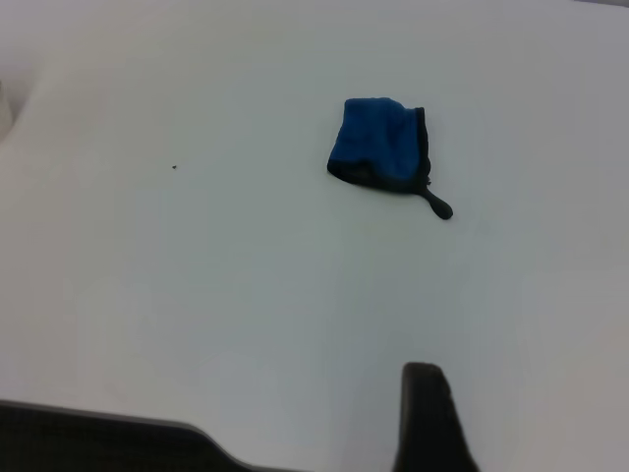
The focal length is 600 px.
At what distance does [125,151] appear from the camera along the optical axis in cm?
60.1

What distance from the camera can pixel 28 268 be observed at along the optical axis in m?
0.529

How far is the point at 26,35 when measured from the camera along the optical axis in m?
0.684

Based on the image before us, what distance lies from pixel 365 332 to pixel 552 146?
0.291m

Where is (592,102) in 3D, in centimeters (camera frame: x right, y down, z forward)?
(30.6, -15.0, 65.3)

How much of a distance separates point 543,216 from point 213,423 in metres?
0.356

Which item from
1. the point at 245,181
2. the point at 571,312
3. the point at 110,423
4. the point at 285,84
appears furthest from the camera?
the point at 285,84

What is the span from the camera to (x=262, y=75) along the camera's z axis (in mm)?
662

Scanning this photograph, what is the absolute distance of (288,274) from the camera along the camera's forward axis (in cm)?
53.3

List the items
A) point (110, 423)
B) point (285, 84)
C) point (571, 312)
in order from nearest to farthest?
point (110, 423) → point (571, 312) → point (285, 84)

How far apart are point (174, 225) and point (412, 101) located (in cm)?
28.8

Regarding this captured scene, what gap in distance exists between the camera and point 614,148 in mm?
619

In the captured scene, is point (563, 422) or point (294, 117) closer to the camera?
point (563, 422)

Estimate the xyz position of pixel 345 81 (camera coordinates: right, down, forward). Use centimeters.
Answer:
(4.0, -17.7, 66.1)

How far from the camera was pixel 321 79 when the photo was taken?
662 millimetres

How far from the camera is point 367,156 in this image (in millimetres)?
591

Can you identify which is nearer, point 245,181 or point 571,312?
point 571,312

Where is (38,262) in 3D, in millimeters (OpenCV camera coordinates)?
(-239, 19, 533)

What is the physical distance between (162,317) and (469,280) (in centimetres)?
26.9

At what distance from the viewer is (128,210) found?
0.564 metres

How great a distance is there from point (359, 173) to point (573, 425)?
0.287m

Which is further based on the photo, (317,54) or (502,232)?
(317,54)

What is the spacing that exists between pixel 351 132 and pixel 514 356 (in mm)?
266
